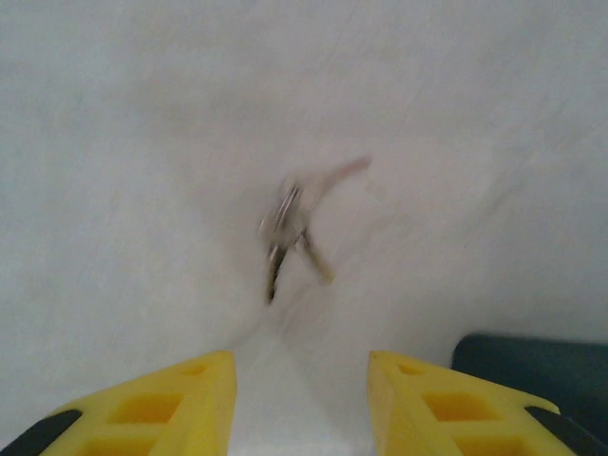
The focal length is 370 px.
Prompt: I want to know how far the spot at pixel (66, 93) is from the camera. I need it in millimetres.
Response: roughly 146 millimetres

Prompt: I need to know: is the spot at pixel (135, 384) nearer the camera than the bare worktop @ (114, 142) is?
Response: yes

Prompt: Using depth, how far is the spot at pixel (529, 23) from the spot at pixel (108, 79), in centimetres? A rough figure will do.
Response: roughly 18 centimetres

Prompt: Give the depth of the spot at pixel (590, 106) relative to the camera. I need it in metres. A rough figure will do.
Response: roughly 0.17 metres

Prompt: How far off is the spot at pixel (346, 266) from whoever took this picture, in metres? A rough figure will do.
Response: roughly 0.16 metres

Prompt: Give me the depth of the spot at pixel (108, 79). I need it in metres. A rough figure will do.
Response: roughly 0.15 metres

